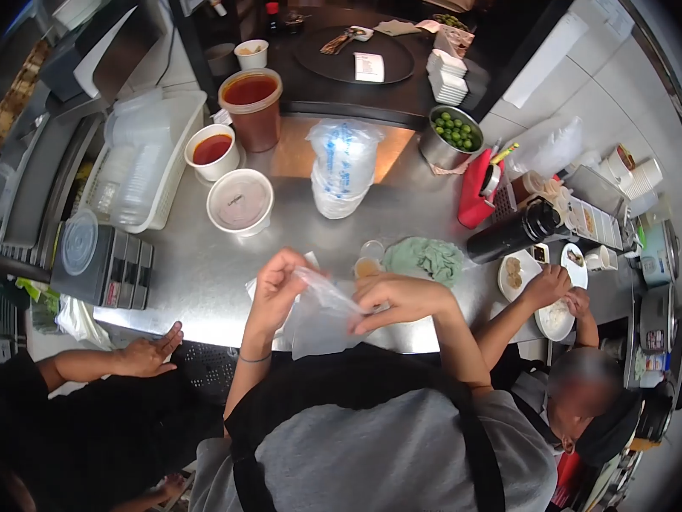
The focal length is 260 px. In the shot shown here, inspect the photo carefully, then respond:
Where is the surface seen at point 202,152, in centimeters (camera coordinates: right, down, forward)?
(-35.0, -26.4, 56.3)

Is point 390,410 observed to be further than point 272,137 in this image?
No

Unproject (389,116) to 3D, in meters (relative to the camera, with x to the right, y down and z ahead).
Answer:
(0.141, -0.413, 0.689)

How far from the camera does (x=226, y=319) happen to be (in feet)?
1.68

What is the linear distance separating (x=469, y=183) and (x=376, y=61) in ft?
1.53

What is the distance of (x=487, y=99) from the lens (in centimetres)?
53.9

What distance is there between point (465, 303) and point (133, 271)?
0.78 m

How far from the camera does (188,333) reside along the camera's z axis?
0.50 m

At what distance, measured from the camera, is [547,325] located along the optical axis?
57.5 centimetres

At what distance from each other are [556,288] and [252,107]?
29.00 inches

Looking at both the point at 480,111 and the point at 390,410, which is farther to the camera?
the point at 480,111

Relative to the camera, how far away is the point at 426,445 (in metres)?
0.17

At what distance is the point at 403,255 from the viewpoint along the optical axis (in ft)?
1.86

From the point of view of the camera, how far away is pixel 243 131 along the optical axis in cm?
53.3

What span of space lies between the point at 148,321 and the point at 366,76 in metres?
0.87

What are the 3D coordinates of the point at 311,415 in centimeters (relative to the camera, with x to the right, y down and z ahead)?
(-2.7, 14.6, 20.9)

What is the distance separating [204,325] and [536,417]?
0.83 metres

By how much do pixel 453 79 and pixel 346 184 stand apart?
0.55m

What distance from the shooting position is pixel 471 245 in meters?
0.59

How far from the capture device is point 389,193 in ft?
2.05
